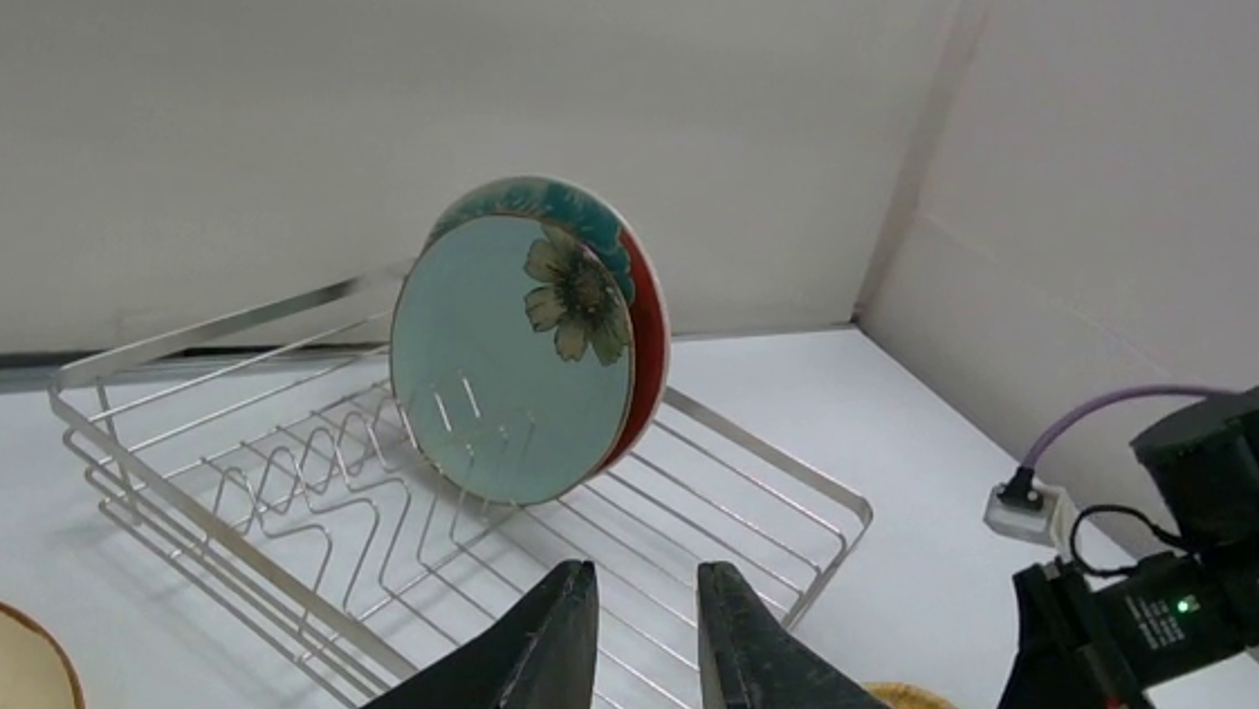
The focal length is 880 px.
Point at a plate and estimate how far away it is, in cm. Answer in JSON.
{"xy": [515, 348], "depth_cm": 60.2}
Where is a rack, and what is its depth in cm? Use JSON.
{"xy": [263, 467], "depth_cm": 61.6}
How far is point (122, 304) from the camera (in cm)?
65.5
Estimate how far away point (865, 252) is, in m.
1.07
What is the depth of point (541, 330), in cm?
59.4
